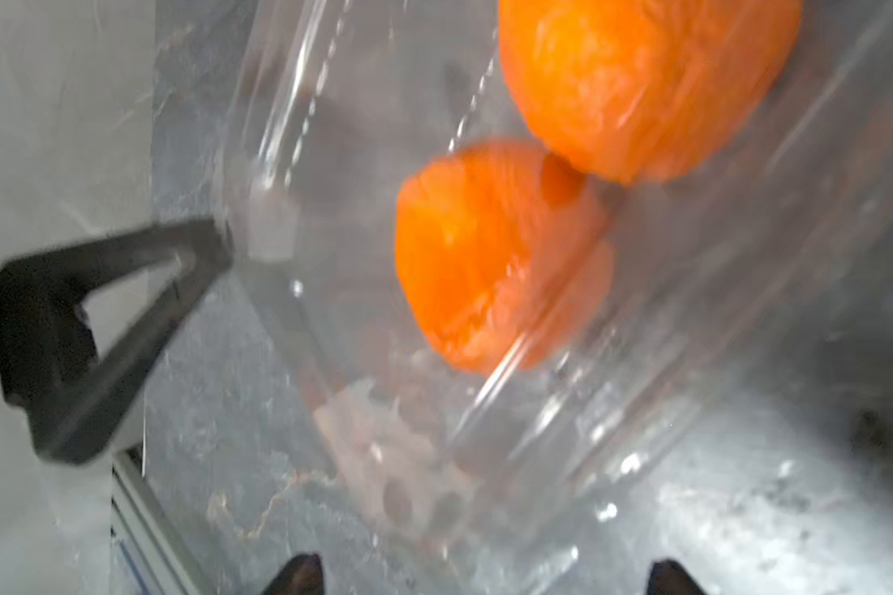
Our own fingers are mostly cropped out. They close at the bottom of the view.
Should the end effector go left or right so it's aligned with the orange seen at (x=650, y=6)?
Right
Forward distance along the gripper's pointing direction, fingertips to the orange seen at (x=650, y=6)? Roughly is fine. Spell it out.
Five centimetres
